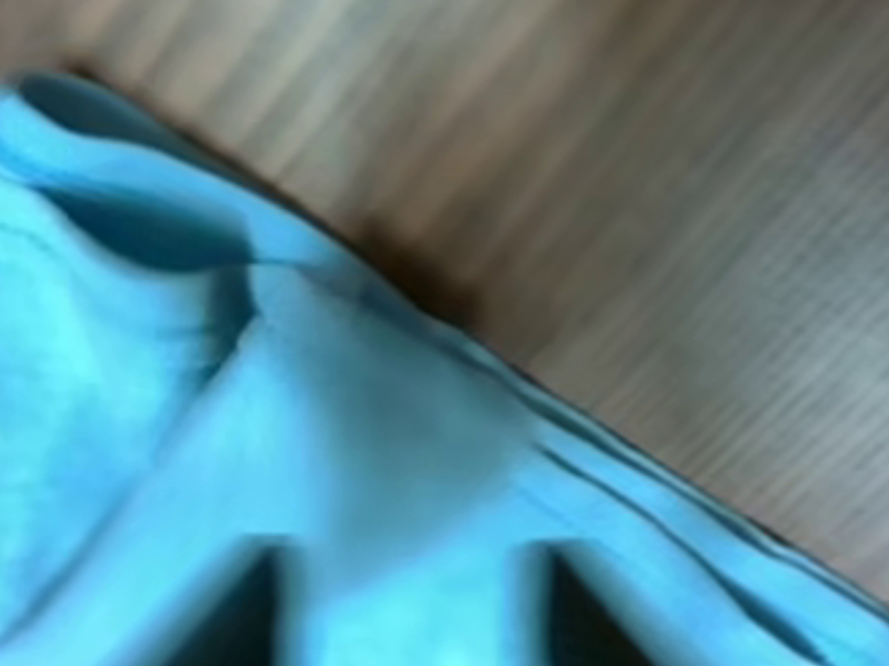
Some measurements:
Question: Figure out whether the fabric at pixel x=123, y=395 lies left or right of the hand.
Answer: left

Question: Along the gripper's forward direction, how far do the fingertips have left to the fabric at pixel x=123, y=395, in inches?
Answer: 2.0 in

